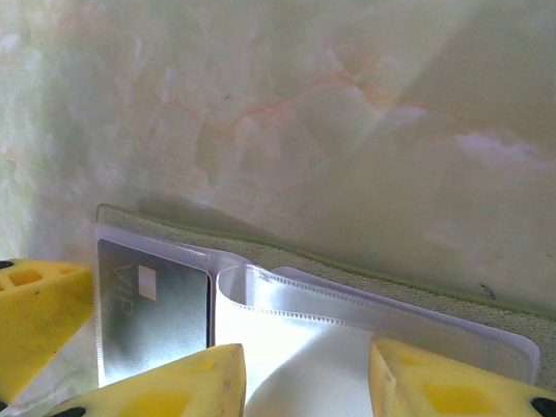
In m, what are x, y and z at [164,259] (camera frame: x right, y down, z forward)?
(-0.036, 0.016, 0.130)

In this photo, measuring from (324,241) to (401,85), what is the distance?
1.78 inches

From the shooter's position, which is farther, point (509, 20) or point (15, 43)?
point (15, 43)

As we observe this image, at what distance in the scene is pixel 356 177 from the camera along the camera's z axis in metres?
0.102

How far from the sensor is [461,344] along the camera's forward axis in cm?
8.7

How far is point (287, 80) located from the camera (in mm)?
110

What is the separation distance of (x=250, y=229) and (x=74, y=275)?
9.0 centimetres

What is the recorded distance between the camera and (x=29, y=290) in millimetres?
159

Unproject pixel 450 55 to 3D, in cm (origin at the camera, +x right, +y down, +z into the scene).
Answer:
(3.7, -3.3, 8.4)

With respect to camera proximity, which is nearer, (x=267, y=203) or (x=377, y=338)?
(x=377, y=338)

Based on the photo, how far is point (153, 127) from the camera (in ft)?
0.488

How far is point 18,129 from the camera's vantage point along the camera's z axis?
0.715ft

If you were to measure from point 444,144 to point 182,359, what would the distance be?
7.2cm

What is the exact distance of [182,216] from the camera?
14.7cm

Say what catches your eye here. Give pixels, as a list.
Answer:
- empty clear pocket (307,368)

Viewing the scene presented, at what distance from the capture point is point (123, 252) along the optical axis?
5.56 inches

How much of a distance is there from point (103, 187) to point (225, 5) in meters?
0.096

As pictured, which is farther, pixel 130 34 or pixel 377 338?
pixel 130 34
